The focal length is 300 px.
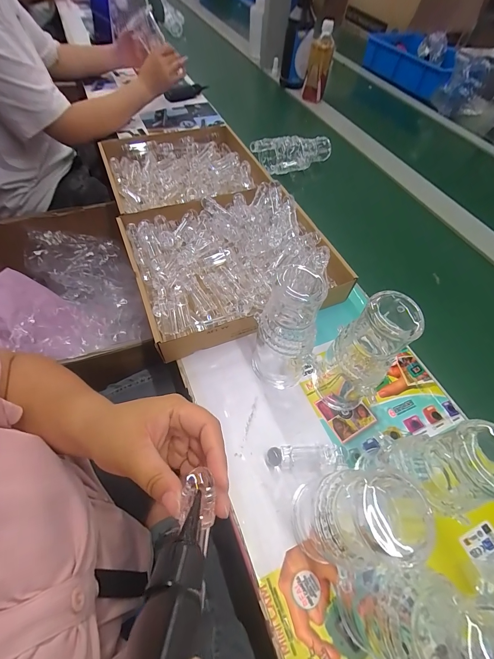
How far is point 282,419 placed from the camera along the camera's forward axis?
15.22 inches

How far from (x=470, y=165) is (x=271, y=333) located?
1.243 metres

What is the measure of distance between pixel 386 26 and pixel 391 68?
1.666 ft

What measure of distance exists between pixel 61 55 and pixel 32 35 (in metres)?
0.066

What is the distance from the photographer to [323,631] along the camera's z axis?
28.0cm

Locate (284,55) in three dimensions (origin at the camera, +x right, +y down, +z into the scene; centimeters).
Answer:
(12.7, -92.7, 100.0)

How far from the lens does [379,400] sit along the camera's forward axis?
41.0cm

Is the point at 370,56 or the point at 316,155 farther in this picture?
the point at 370,56

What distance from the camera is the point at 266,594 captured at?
0.960 feet

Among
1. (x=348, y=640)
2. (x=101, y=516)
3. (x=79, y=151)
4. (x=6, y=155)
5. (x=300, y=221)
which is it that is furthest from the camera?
(x=79, y=151)

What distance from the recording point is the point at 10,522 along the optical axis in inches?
7.95

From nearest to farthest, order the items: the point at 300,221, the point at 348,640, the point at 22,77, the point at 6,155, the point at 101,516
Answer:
the point at 348,640, the point at 101,516, the point at 300,221, the point at 22,77, the point at 6,155

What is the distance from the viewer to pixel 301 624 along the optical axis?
283 mm

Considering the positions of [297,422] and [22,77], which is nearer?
[297,422]

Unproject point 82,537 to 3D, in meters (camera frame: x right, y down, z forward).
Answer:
(-0.138, 0.175, 0.249)

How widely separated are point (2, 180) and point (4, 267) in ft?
0.766

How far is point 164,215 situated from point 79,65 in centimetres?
74.2

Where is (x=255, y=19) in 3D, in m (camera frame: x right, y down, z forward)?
(0.031, -1.115, 1.062)

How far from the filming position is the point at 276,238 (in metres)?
0.477

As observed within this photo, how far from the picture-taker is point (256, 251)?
1.611 feet

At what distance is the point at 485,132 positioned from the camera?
3.084ft

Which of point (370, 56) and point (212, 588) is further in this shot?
point (370, 56)

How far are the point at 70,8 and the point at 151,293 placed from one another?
1.502 metres
